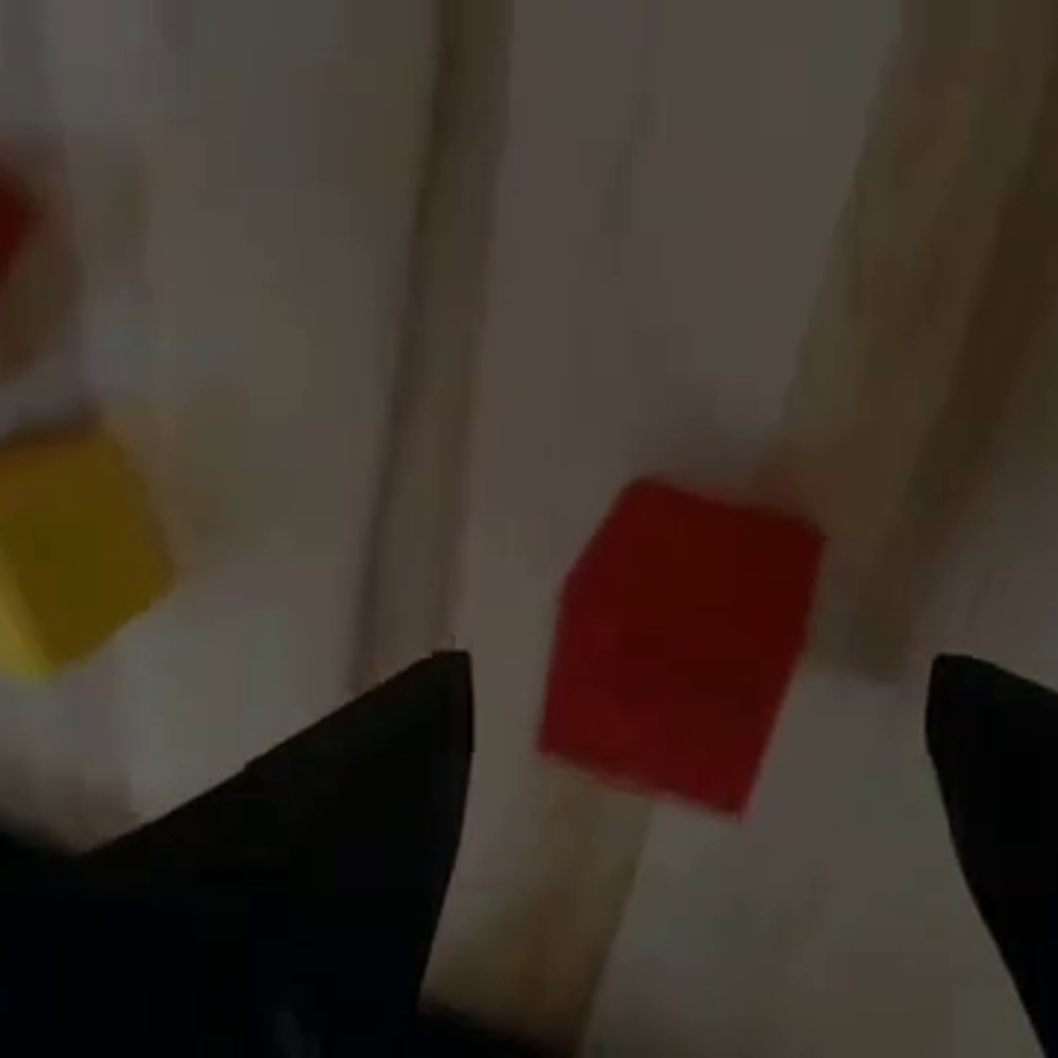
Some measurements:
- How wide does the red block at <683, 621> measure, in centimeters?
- approximately 2.9cm
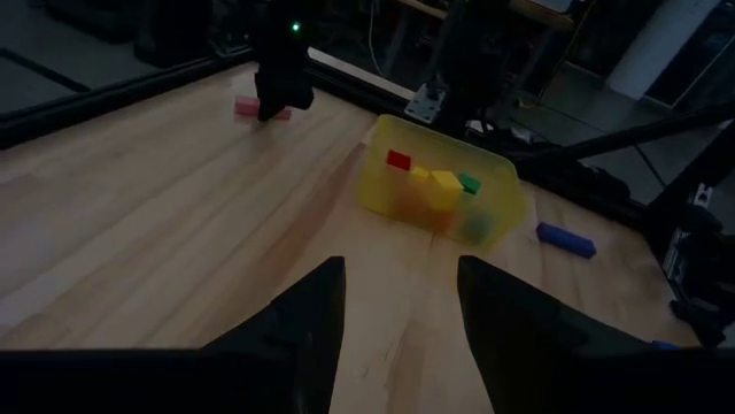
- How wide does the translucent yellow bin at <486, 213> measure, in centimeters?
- approximately 18.4cm
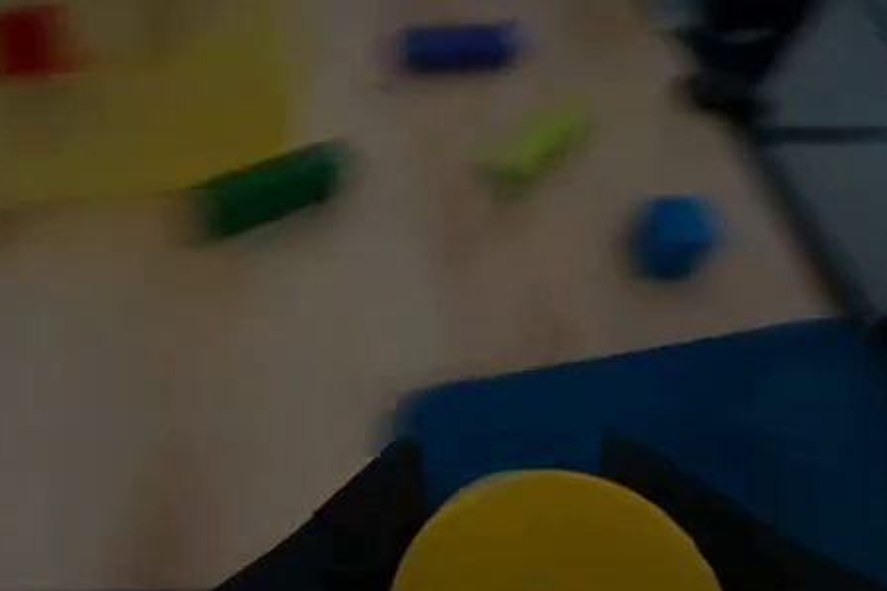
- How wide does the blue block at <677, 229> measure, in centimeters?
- approximately 4.0cm
